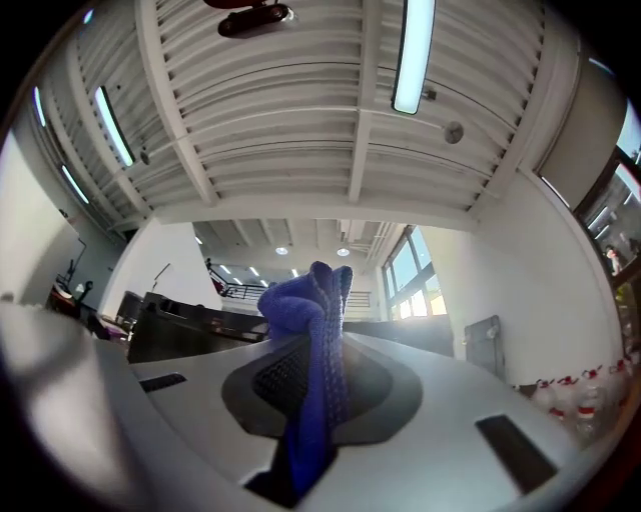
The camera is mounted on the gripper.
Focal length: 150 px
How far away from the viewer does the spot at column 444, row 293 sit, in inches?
96.1 in
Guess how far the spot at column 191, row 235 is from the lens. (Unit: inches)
128.7 in
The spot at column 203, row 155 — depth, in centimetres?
131.4 cm
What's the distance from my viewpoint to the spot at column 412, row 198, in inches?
71.3 in
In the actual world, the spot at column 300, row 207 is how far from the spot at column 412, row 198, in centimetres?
147.9 cm
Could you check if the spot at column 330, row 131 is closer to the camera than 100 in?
yes
